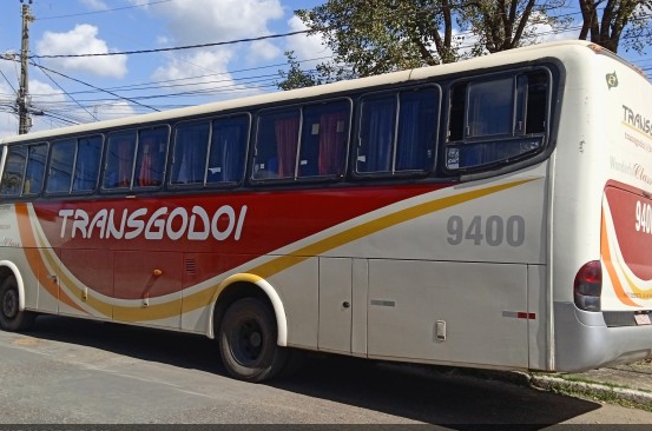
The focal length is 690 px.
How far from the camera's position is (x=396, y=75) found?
7276mm

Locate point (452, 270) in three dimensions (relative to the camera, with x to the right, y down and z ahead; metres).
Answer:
(1.18, 0.51, 6.47)

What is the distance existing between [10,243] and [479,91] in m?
8.98

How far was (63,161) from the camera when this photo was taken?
36.5 feet

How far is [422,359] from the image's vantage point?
6.60 meters

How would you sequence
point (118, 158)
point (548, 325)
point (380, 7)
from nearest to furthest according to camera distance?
point (548, 325) < point (118, 158) < point (380, 7)

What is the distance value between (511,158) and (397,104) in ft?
4.91

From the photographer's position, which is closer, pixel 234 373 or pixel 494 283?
pixel 494 283

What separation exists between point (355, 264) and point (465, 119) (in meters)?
1.86

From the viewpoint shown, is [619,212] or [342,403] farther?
[342,403]

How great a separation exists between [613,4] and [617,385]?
8.09 meters

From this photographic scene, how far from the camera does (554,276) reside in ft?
19.2

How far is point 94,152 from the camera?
34.5 ft

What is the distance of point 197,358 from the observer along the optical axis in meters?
9.75

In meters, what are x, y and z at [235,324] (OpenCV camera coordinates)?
(-1.10, 1.32, 8.31)

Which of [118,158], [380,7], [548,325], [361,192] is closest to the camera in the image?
[548,325]

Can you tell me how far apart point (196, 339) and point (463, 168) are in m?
6.53

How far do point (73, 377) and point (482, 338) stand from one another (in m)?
4.84

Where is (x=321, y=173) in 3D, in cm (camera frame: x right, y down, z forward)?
(-5, -47, 765)

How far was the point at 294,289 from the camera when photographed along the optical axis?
25.4ft

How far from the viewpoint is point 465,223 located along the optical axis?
641cm

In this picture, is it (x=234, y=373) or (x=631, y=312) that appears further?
(x=234, y=373)

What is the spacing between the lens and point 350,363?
373 inches
